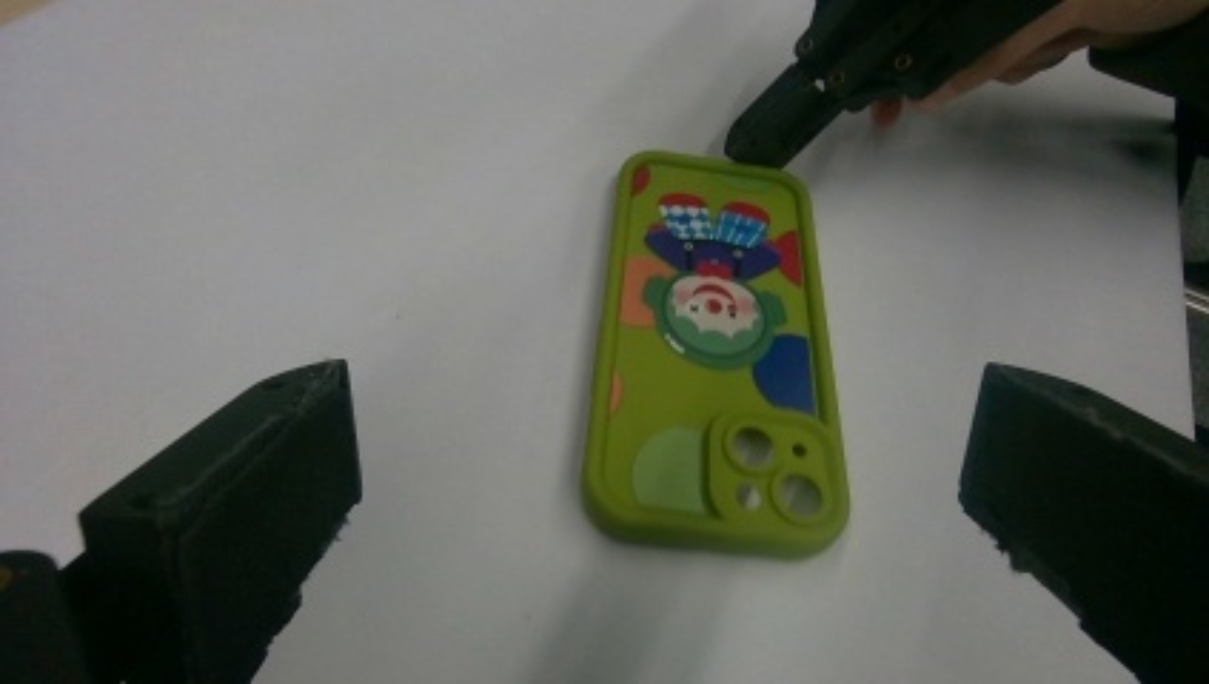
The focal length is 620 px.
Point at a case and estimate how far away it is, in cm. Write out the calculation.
Location: (714, 354)
Endpoints: (600, 342), (830, 365)
Apparent span = √((830 − 600)² + (365 − 342)²) = 231 px
Real span ≈ 7.3 cm
Depth = focal length × real span / apparent span = 620 × 7.3 / 231 = 19.6 cm
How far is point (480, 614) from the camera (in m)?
0.16
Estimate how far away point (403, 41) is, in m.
0.29
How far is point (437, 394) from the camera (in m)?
0.19
